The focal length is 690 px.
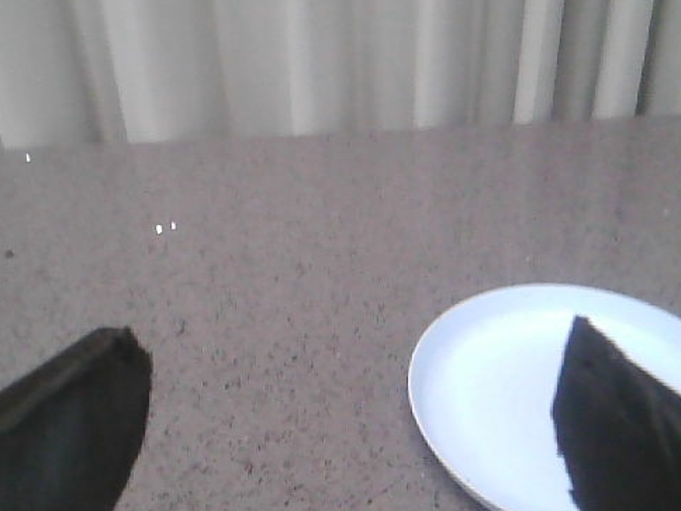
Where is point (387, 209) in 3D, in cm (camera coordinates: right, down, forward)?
(3.9, -3.9, 57.3)

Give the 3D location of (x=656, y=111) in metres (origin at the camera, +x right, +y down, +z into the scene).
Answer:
(0.348, -0.158, 0.753)

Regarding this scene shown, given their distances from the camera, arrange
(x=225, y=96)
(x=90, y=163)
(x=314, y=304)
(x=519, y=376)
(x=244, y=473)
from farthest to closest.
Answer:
(x=225, y=96), (x=90, y=163), (x=314, y=304), (x=519, y=376), (x=244, y=473)

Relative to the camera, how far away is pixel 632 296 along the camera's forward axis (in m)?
0.463

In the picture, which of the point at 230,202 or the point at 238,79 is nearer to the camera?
the point at 230,202

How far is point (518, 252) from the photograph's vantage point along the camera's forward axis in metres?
0.512

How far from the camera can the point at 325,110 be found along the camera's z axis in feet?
2.354

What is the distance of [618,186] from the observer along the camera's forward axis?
586mm

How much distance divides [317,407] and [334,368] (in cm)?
3.3

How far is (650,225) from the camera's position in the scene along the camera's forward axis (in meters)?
0.532

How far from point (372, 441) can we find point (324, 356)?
71mm

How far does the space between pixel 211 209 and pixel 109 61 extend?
8.70 inches

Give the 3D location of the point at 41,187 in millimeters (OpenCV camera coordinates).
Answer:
(-270, -61, 630)

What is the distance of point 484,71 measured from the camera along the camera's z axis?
714mm

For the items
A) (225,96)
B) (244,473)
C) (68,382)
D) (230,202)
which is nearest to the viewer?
(68,382)

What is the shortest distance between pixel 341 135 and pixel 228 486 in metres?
0.420

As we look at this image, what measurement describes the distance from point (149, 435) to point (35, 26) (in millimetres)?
464

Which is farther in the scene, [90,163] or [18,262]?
[90,163]

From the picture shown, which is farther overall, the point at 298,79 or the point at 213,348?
the point at 298,79

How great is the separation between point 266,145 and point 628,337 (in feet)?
1.292

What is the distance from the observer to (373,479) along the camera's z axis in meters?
0.357

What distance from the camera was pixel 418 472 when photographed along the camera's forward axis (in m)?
0.359

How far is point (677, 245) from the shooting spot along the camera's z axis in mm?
509
